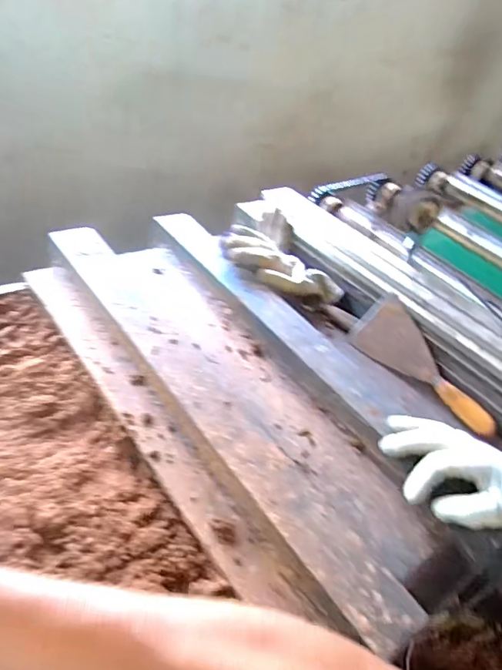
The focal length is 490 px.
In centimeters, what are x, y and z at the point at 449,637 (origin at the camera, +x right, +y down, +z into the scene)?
(50.0, 76.2, 124.6)

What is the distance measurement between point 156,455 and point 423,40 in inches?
82.06

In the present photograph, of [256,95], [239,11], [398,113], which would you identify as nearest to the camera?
[239,11]

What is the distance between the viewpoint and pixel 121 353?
0.592m

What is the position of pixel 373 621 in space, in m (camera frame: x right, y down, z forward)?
(0.095, 0.222, 0.383)

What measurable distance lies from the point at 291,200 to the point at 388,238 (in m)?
0.404

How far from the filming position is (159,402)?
54.6 cm

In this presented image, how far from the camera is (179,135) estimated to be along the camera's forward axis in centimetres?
157.7

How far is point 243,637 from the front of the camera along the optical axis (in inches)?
9.38

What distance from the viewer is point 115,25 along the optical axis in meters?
1.249

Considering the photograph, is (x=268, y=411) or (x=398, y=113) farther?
(x=398, y=113)

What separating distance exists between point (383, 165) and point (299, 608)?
7.606ft

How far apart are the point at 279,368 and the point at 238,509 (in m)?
0.217

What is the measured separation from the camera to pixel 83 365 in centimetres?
56.6

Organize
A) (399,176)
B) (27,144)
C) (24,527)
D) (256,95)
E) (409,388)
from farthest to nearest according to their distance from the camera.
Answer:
(399,176), (256,95), (27,144), (409,388), (24,527)

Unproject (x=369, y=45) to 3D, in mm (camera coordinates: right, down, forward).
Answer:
(445, -1088, 1860)

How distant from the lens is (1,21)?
42.12 inches

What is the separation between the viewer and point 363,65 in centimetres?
190.6

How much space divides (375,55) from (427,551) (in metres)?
1.942

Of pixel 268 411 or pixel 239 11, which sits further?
pixel 239 11

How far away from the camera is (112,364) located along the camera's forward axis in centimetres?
57.6

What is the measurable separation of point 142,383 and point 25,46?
39.08 inches

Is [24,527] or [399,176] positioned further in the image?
[399,176]
